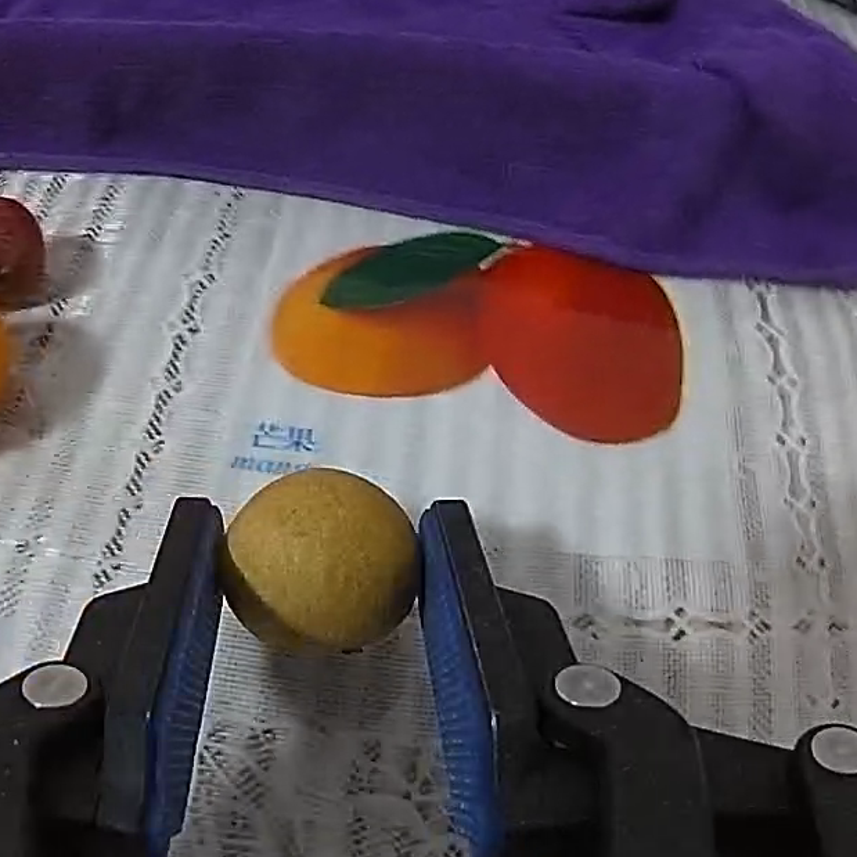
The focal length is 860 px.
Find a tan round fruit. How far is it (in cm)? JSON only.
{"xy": [320, 558], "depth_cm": 10.4}
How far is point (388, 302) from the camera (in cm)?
17.4
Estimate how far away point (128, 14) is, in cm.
25.3
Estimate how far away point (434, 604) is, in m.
0.101
